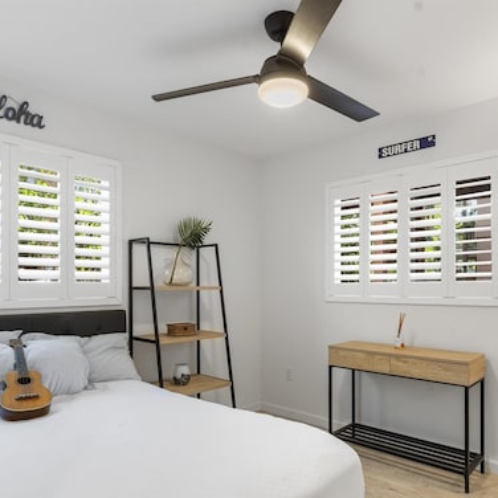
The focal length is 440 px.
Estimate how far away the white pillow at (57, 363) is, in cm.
228.3
